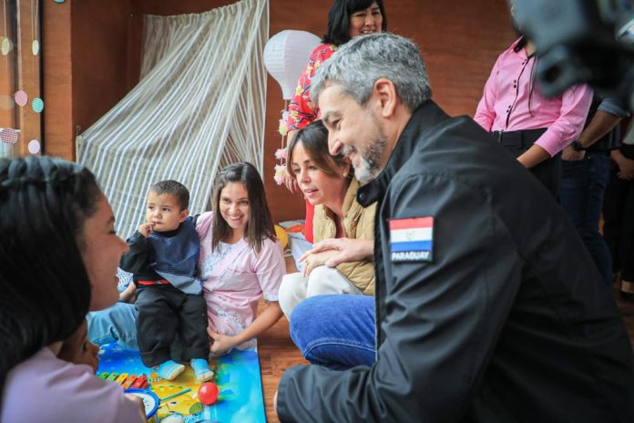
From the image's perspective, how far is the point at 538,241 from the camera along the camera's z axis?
2.60ft

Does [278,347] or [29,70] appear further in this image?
[29,70]

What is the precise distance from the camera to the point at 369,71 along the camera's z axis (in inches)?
41.9

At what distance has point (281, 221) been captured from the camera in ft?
16.3

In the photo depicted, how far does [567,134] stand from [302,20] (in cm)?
332

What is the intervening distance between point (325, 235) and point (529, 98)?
95cm

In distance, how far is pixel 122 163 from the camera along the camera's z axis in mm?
3502

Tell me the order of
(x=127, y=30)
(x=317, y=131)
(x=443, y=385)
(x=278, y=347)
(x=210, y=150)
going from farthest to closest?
(x=127, y=30) → (x=210, y=150) → (x=278, y=347) → (x=317, y=131) → (x=443, y=385)

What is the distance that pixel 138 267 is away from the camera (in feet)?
6.82

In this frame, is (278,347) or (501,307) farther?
(278,347)

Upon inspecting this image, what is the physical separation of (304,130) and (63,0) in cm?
286

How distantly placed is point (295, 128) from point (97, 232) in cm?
152

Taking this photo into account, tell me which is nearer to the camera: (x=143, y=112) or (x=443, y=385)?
(x=443, y=385)

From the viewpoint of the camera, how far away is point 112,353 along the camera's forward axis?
211 centimetres

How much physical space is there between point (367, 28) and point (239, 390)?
5.04 feet

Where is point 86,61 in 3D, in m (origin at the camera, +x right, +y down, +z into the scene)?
(-1.81, -1.18, 4.00)

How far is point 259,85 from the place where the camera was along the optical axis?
11.8 feet

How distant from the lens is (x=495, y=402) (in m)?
0.84

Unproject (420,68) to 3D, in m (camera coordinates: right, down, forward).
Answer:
(0.22, -0.30, 1.08)

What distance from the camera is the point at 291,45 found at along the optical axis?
3.66m

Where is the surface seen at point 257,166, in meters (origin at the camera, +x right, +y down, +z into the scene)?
(-0.43, -0.32, 3.67)

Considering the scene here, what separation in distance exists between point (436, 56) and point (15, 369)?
15.9 feet

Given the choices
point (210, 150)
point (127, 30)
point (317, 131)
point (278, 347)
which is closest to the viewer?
point (317, 131)
